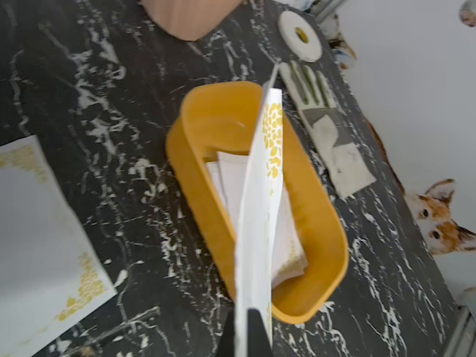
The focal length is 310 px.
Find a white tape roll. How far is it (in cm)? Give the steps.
Position in the image: (299, 36)
Endpoints: (281, 13), (318, 59)
Apparent size = √((318 − 281)² + (59 − 13)²) = 59 px
True size ≈ 11.9 cm
Distance from the camera = focal length × true size ÷ apparent size = 310 × 11.9 ÷ 59 = 62.5 cm
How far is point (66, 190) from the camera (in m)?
0.266
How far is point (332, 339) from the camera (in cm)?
38.3
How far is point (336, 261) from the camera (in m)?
0.361
